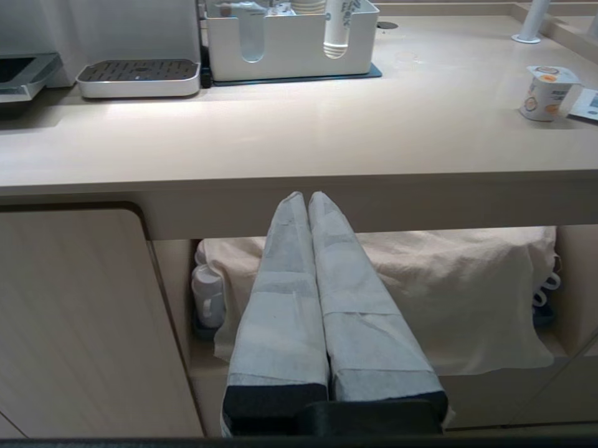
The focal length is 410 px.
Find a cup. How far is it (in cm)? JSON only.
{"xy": [547, 93], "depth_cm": 56.5}
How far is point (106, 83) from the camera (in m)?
0.624
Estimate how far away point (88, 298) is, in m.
0.614
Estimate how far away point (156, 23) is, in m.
0.655
